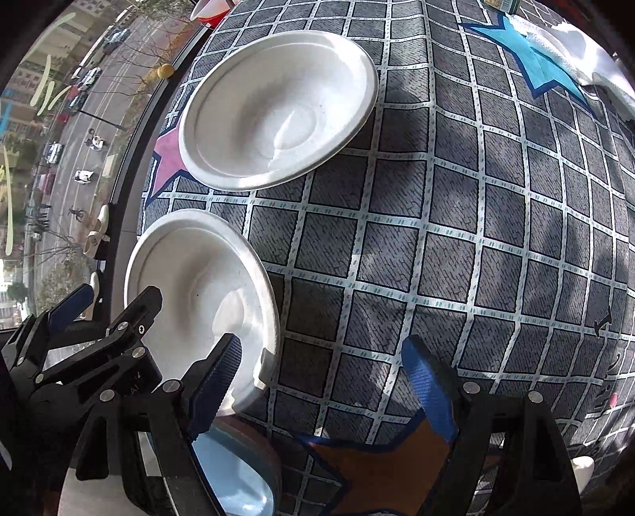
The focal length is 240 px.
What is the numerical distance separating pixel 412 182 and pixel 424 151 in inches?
0.92

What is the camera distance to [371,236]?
0.448 feet

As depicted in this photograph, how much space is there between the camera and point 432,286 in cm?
12.7

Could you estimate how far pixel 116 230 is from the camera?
0.777 meters

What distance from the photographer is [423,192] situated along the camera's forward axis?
126 mm

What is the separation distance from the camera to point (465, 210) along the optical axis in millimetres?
120

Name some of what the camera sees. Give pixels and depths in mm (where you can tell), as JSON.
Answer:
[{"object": "tabletop", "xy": [457, 238], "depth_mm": 122}, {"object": "blue plate", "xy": [233, 480]}, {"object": "orange star", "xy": [380, 476]}]

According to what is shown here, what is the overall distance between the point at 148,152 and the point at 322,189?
1.074 meters

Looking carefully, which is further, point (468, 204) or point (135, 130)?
point (135, 130)

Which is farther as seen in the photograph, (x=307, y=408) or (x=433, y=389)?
(x=307, y=408)

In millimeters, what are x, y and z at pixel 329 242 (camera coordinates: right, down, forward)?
(5, -16, 143)

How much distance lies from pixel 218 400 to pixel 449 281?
132 millimetres

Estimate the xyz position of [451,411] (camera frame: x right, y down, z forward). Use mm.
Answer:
(44, 47, 62)

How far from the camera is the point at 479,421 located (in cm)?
5.3

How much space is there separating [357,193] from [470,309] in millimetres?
95

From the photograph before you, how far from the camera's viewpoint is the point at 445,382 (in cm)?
7.4

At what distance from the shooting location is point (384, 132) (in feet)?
0.432

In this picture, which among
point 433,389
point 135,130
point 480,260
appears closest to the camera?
point 433,389
